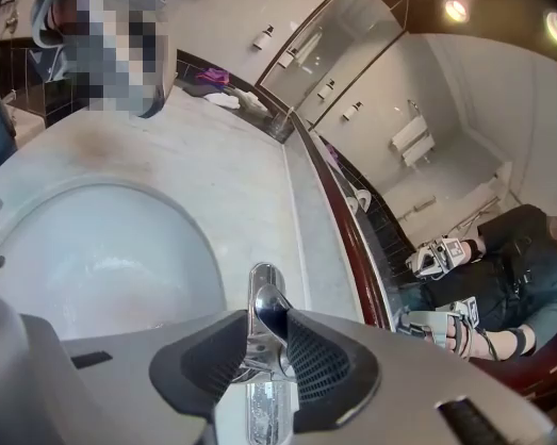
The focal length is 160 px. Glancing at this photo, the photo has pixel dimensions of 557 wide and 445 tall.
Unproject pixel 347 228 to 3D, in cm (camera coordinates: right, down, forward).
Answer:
(12.2, 1.0, 27.5)

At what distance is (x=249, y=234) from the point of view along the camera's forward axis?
0.288 meters

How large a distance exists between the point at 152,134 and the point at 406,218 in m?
1.855

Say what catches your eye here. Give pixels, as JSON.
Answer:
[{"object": "lever", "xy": [263, 309]}]

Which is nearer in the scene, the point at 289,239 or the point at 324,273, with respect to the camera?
the point at 324,273

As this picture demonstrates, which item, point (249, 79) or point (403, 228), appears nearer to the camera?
point (249, 79)

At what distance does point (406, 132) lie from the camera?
3.464 feet

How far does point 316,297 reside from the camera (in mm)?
266

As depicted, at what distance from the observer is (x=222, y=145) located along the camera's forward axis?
41.1 centimetres

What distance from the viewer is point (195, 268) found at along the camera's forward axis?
7.66 inches

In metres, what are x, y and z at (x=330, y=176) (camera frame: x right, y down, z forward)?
(0.124, -0.110, 0.370)

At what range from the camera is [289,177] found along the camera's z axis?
531 mm

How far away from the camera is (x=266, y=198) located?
386 millimetres

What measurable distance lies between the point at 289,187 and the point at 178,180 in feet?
1.043

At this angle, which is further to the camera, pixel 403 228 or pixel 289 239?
pixel 403 228

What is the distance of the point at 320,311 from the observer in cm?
24.8

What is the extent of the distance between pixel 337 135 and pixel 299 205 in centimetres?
111.8

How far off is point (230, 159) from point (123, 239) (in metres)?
0.315
